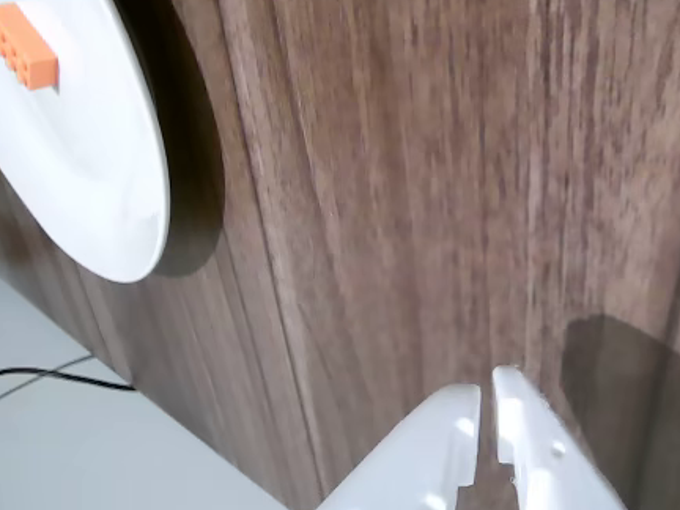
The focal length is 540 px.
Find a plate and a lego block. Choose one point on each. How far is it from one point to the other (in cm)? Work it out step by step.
Plate: pixel (101, 170), depth ≈ 23.2 cm
Lego block: pixel (22, 46), depth ≈ 21.3 cm
Gap across the image ≈ 5.2 cm
Depth gap = 23.2 − 21.3 = 1.9 cm
Straight-line distance = √(gap across the image² + depth gap²) = √(5.2² + 1.9²) = 5.5 cm
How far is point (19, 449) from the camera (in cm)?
32.4
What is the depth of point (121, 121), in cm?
20.6
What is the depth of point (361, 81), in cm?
14.2
